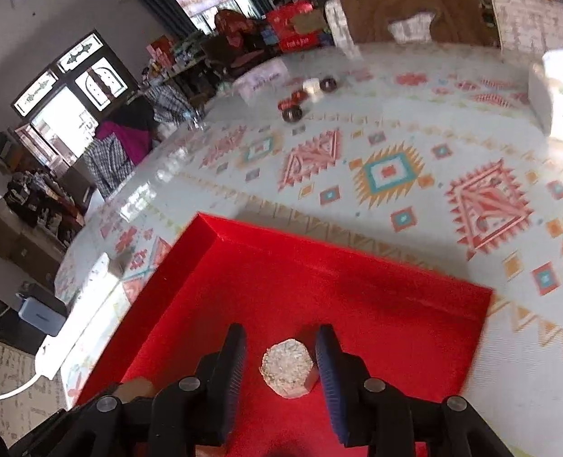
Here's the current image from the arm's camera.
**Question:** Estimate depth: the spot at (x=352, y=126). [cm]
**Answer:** around 30.1 centimeters

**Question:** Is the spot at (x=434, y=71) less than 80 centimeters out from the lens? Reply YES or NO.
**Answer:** YES

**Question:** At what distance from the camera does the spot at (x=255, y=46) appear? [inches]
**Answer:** around 117.6 inches

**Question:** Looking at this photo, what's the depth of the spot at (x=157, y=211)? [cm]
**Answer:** around 38.5 centimeters

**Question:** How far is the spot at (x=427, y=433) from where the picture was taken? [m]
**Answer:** around 0.055 meters

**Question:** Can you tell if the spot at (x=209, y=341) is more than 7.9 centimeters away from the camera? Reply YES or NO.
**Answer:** YES

